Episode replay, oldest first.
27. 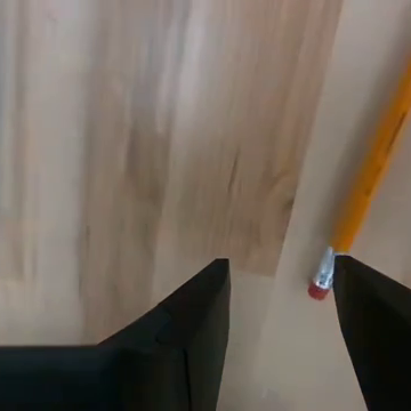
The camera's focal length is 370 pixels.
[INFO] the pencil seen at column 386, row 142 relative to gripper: 3 cm to the right, 4 cm up, 2 cm forward
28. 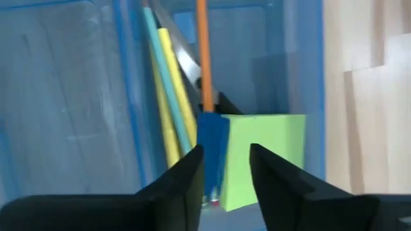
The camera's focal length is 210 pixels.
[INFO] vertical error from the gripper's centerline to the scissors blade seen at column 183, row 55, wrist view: 5 cm up
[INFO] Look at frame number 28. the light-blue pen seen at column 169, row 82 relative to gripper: 4 cm to the left, 2 cm up, 7 cm forward
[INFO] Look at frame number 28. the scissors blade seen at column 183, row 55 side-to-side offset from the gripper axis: 3 cm to the left
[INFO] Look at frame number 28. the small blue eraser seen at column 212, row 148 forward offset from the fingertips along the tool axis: 5 cm
